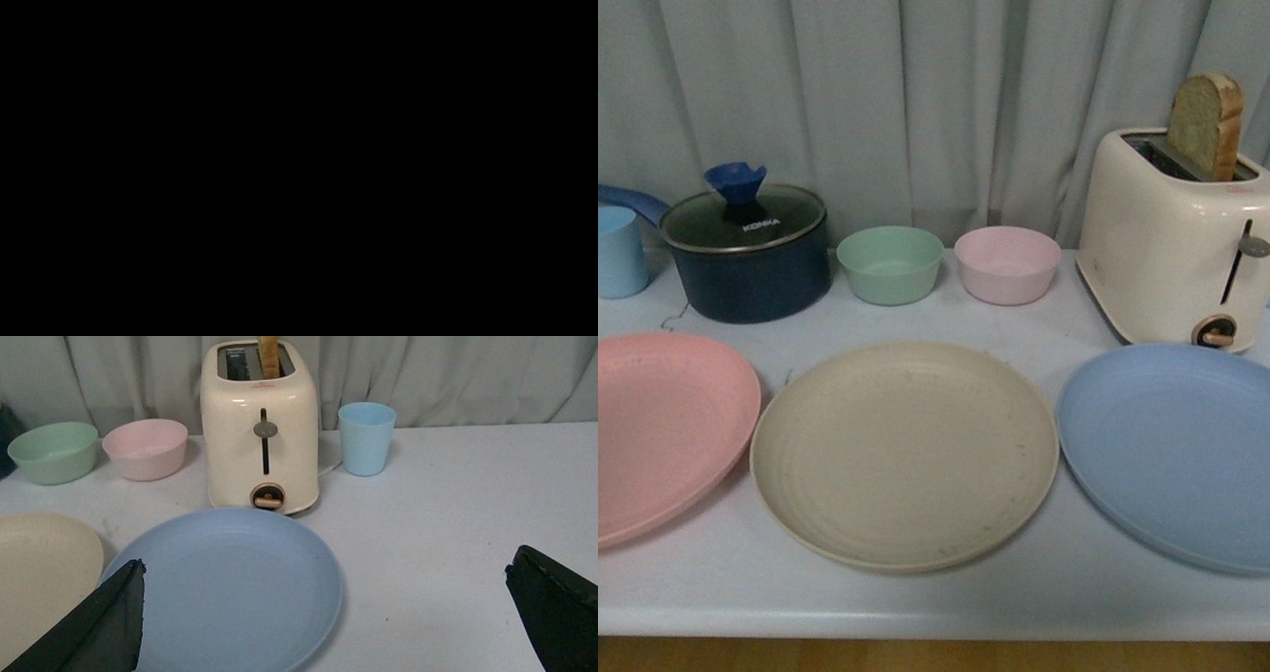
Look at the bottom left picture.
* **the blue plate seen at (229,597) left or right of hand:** Left.
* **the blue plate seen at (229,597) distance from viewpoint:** 17in.
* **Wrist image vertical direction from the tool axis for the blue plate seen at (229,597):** Down.
